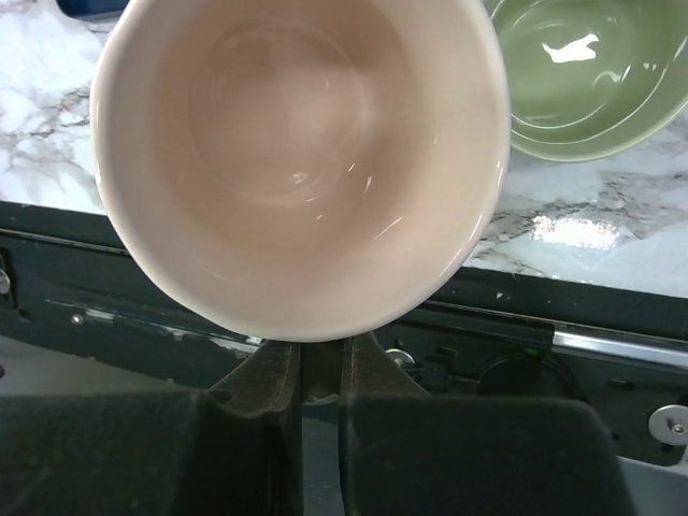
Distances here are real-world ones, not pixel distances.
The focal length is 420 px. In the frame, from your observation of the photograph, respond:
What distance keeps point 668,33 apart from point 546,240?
0.395ft

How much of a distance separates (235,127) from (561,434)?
123 millimetres

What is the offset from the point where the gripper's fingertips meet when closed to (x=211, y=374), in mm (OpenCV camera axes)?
(-121, 87, 245)

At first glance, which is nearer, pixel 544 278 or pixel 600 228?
pixel 600 228

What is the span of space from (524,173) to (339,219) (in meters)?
0.171

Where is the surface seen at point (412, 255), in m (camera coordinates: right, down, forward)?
(0.017, -0.001, 0.110)

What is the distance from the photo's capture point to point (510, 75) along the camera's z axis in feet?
0.794

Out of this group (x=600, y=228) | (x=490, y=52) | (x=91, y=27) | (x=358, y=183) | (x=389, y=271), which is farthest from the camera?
(x=91, y=27)

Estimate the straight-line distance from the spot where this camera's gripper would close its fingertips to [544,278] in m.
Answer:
0.183

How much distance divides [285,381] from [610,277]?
248 millimetres

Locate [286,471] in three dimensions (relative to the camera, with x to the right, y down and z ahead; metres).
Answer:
(-0.008, 0.029, 0.058)

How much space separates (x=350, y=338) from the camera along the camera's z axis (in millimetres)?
108

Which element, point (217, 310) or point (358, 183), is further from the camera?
point (358, 183)

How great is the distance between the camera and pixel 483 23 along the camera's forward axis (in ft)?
0.292

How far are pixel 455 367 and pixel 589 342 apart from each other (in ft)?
0.296

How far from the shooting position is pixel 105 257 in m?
0.396

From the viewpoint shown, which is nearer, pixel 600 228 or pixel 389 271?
pixel 389 271

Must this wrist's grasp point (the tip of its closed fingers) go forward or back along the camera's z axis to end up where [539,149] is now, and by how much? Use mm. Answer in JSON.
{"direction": "forward", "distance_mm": 24}

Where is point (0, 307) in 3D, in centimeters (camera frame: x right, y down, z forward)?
(-38.7, 5.3, 46.6)

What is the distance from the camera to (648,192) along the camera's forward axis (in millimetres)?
238

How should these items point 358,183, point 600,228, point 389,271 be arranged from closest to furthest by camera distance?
point 389,271 < point 358,183 < point 600,228

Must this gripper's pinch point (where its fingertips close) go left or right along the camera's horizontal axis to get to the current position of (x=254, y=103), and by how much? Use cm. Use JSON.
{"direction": "left", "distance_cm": 2.3}

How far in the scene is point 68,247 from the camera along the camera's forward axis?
16.07 inches

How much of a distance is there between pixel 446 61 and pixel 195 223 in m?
0.077

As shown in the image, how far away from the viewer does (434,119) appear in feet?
0.369

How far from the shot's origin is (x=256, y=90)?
0.129 meters

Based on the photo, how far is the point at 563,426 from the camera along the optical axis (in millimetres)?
32
